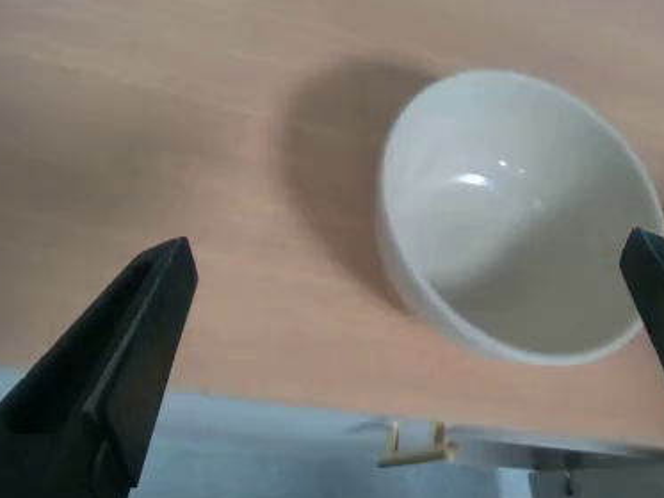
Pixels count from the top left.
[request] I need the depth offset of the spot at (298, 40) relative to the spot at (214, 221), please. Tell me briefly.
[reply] With the spot at (214, 221) set to zero depth, the spot at (298, 40) sits at 5.7 centimetres.
